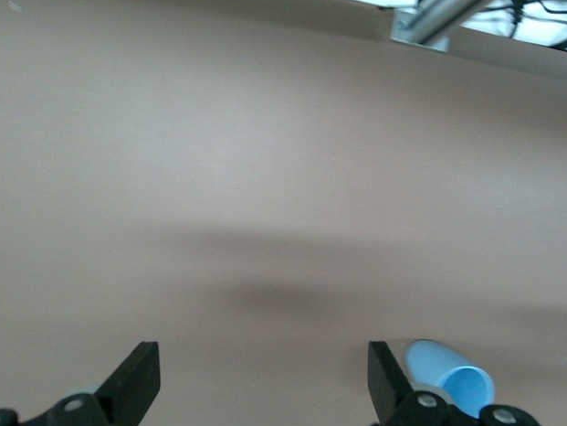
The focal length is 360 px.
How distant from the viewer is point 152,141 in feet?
1.489

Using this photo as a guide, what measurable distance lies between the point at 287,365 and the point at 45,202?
39.0 centimetres

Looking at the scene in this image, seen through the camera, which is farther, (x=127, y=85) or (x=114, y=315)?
(x=114, y=315)

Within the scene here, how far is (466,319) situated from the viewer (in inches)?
20.97

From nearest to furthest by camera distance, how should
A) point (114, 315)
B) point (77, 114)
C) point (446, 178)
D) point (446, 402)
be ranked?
point (446, 402) → point (77, 114) → point (114, 315) → point (446, 178)

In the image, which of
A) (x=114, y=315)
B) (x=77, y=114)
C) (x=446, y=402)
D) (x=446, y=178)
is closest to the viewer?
(x=446, y=402)

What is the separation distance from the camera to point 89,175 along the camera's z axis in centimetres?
45.0

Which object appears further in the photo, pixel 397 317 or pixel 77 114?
pixel 397 317

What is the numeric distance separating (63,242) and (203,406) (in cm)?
29.4

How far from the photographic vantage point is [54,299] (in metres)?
0.461

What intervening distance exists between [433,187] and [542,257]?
21.6 cm

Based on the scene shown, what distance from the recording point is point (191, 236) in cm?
47.3

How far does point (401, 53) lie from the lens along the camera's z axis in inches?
18.81

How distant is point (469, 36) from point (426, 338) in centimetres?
43.9

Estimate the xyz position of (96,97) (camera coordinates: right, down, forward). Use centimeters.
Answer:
(-23.3, -14.4, 44.0)

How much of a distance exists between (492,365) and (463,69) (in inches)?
17.70

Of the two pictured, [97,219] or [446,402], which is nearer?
[446,402]

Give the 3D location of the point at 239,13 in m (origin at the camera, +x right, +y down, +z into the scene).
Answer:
(-0.056, -0.254, 0.449)

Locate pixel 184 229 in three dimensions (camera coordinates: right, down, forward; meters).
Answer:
(-0.131, 0.022, 0.471)

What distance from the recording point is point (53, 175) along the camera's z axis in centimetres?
44.5

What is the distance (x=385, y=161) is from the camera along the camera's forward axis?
49.2cm

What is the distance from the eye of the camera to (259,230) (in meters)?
0.482

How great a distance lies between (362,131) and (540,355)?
0.462 meters
